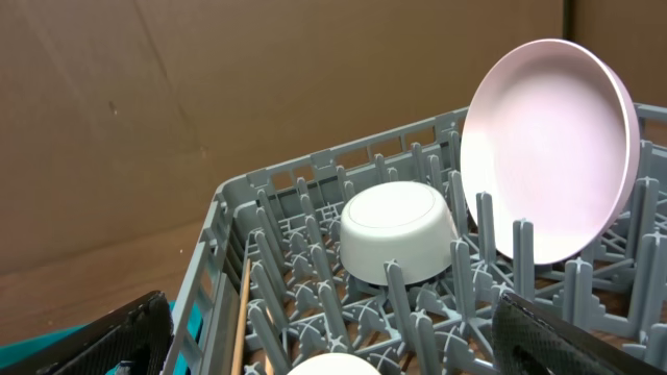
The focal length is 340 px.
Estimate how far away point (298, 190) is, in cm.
44.5
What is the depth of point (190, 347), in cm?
24.1
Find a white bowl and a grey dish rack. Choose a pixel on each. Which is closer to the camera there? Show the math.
White bowl: at (397, 223), depth ≈ 28.3 cm
Grey dish rack: at (272, 227), depth ≈ 46.3 cm
Comparison: 28.3 < 46.3
Closer: white bowl
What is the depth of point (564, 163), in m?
0.28
